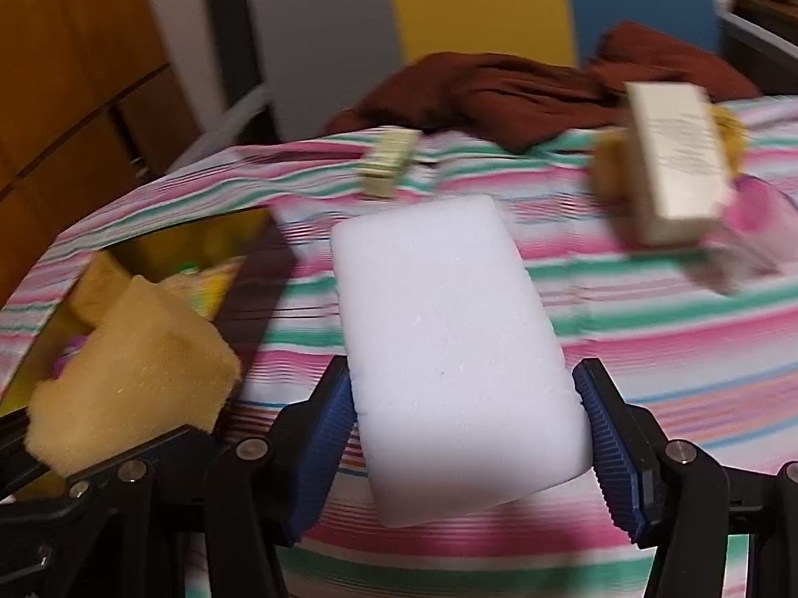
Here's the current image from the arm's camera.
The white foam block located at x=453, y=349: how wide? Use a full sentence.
The span of the white foam block located at x=453, y=349 from edge to edge is 5.5 centimeters.
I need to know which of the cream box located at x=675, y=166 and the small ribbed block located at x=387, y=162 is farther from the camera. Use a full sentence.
Given the cream box located at x=675, y=166 and the small ribbed block located at x=387, y=162, the farther one from the lens is the small ribbed block.
